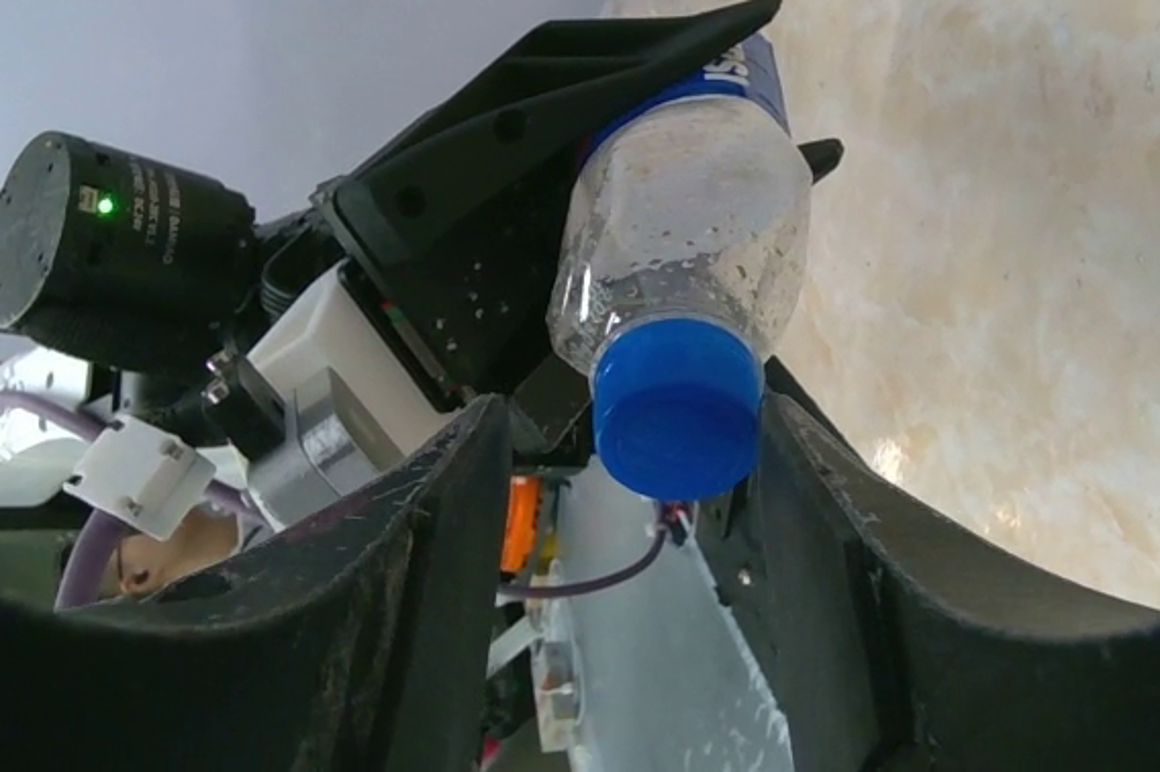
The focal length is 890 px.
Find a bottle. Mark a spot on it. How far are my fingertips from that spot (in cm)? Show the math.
Where the fingertips would meet: pixel (634, 410), depth ≈ 14.9 cm
Bottle: pixel (685, 242), depth ≈ 17.8 cm
Ahead = object depth − fingertip depth = 17.8 − 14.9 = 2.9 cm
Right of the fingertips ≈ 0.9 cm
Down from the fingertips ≈ -3.0 cm
Total distance = √(ahead² + right² + down²) = √(2.9² + 0.9² + (-3.0)²) = 4.3 cm
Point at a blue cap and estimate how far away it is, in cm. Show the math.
Position in the image: (679, 389)
Edge pixels: (678, 319), (678, 499)
Size in pixels = 499 − 319 = 180 px
Real size ≈ 3.1 cm
Distance from the camera = focal length × real size / size in pixels = 890 × 3.1 / 180 = 15.3 cm
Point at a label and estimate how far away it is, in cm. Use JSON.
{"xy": [738, 76], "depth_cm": 22.7}
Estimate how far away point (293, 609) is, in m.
0.063
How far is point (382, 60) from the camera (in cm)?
71.8
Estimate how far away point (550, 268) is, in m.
0.249
